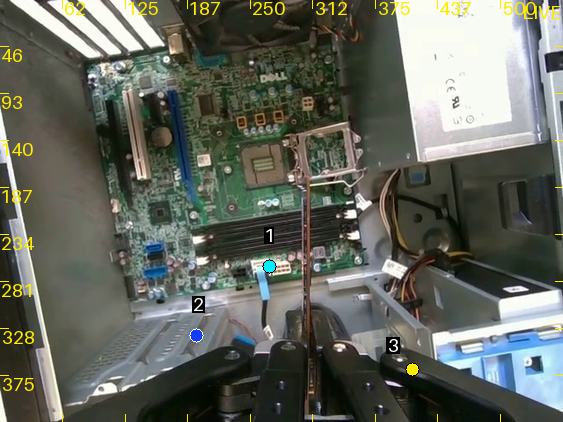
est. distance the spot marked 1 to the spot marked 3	250 millimetres.
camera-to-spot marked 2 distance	295 millimetres.
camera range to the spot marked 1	350 millimetres.
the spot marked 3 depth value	105 millimetres.
